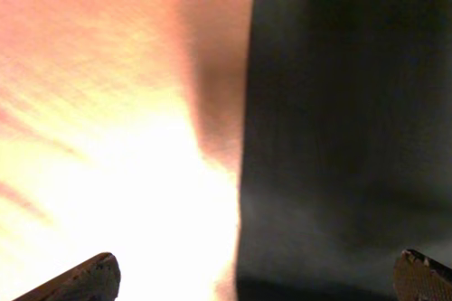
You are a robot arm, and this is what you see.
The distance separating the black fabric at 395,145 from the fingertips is 13.7 cm.
